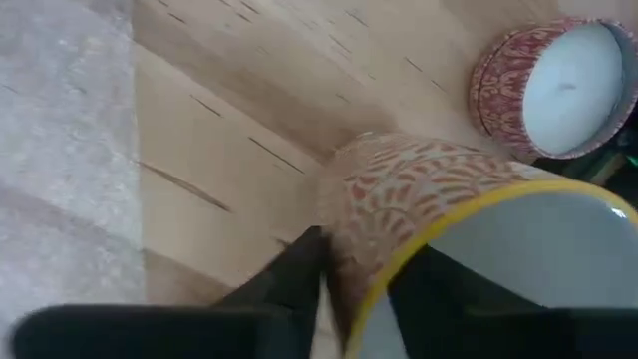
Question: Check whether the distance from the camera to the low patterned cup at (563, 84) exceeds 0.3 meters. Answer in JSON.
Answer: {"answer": false}

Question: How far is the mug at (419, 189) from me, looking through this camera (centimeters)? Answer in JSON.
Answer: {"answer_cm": 8.3}

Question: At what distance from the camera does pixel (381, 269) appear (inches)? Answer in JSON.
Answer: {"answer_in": 2.8}

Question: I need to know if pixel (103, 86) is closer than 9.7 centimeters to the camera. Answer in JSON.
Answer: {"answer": false}

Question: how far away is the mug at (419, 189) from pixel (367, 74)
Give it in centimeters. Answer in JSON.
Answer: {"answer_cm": 9.5}

